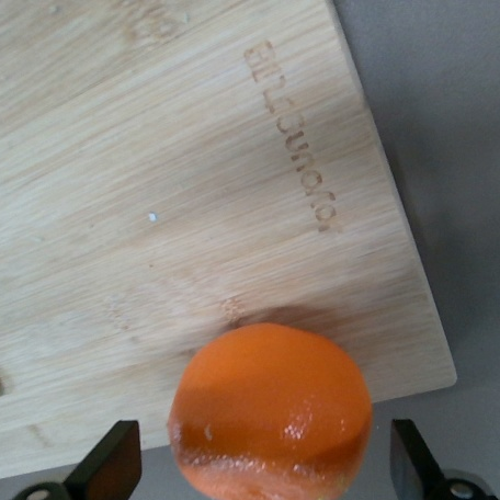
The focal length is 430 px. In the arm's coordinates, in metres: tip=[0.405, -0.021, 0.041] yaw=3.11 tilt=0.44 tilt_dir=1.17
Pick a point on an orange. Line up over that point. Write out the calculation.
Orange: at (270, 418)
Where the gripper would land: (266, 428)
Error right in the image ≈ 0.007 m
Error up in the image ≈ 0.026 m
Image right, in the arm's axes = (cos(yaw), sin(yaw)) = (cos(3.11), sin(3.11)) = (-1.000, 0.032)
Image up, in the arm's axes = (-sin(yaw), cos(yaw)) = (-0.032, -1.000)
Move = error right × image right + error up × image up = 0.007 × (-1.000, 0.032) + 0.026 × (-0.032, -1.000) = (-0.008, -0.026) m
New position = tip + move = (0.405, -0.021) + (-0.008, -0.026) = (0.397, -0.047) m
Distance to move = √((-0.008)² + (-0.026)²) = 0.027 m
Lined up already (within 0.02 m)? 0.027 ≥ 0.02, so no
